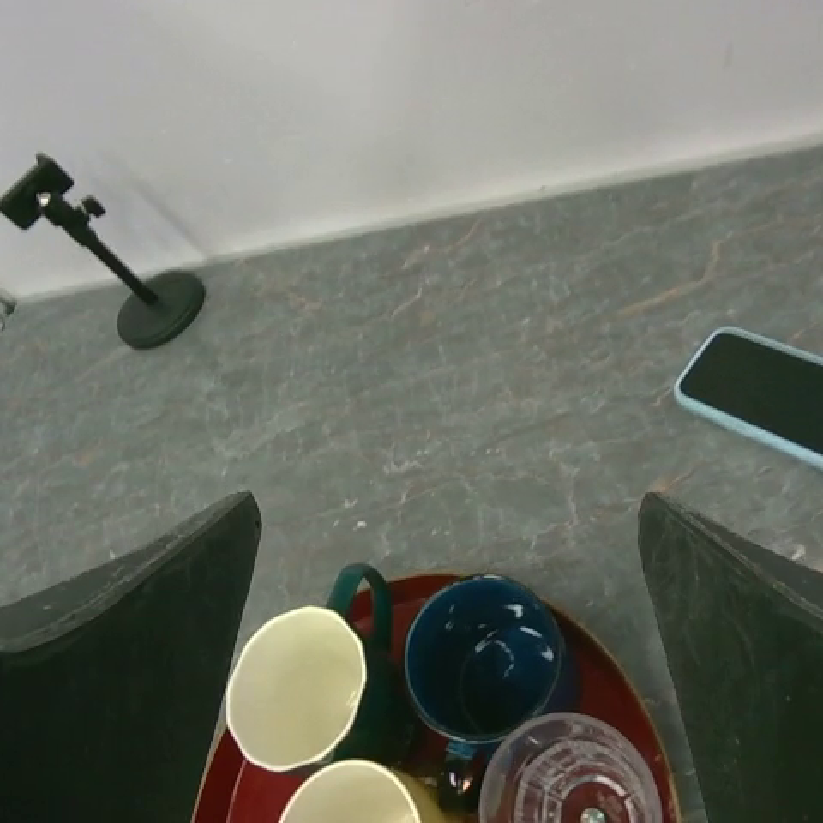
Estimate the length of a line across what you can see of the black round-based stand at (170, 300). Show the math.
Physical size: about 10.9 cm
Endpoints: (124, 342), (196, 278)
Size in the image = sqrt((196 - 124)^2 + (342 - 278)^2) = 96 px
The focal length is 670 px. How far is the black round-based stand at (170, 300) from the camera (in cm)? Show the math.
Distance from the camera = focal length * physical size / size in the image = 670 * 10.9 / 96 = 76.1 cm
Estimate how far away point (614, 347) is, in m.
0.55
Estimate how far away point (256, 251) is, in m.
0.80
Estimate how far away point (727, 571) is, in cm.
10.0
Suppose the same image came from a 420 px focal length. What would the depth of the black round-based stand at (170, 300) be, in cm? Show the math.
Distance from the camera = focal length * physical size / size in the image = 420 * 10.9 / 96 = 47.7 cm
